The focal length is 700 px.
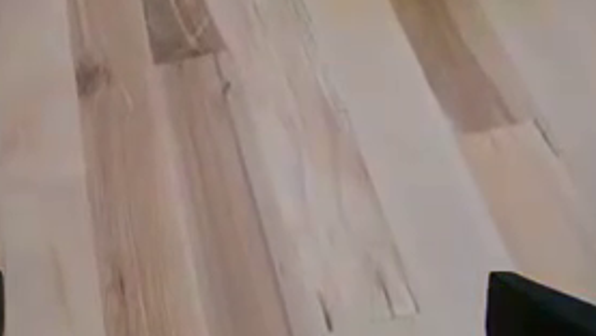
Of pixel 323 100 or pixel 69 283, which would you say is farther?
pixel 323 100

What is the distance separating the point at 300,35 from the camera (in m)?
0.38

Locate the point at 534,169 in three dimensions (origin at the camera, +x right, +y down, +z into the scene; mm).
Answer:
(105, 1, 338)

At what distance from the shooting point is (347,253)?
12.36 inches

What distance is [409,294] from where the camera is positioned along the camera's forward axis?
30.5 cm

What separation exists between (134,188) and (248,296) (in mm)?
78

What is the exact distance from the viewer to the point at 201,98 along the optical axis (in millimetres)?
360

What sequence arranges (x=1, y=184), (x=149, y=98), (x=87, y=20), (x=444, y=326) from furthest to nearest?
(x=87, y=20)
(x=149, y=98)
(x=1, y=184)
(x=444, y=326)

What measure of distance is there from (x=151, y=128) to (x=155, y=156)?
0.02 m

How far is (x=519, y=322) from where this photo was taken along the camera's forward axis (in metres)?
0.10

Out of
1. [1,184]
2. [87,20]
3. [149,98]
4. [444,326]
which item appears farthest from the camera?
[87,20]

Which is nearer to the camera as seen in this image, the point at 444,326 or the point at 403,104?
the point at 444,326

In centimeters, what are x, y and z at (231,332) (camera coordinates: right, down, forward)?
(-2.9, 6.9, 29.3)

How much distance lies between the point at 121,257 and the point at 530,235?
179 millimetres

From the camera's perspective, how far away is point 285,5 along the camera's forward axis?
395 mm

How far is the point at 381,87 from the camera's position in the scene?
36.3 cm

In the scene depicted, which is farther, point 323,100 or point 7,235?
point 323,100

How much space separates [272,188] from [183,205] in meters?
0.04

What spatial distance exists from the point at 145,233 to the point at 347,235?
0.09m

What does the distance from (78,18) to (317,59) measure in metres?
0.14

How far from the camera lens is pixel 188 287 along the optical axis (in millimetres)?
304

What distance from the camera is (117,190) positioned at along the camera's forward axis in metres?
0.33

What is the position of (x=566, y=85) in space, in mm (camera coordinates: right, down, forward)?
(127, -40, 364)
